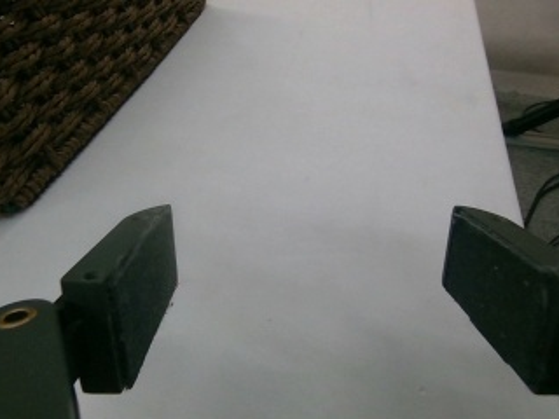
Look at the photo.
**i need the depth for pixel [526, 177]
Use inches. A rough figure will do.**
40 inches.

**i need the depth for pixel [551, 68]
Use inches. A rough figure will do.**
47 inches.

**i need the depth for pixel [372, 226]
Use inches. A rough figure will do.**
6 inches.

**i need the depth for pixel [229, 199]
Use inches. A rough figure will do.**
7 inches.

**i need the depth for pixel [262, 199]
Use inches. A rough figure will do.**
7 inches.

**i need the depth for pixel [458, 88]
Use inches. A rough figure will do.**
8 inches.

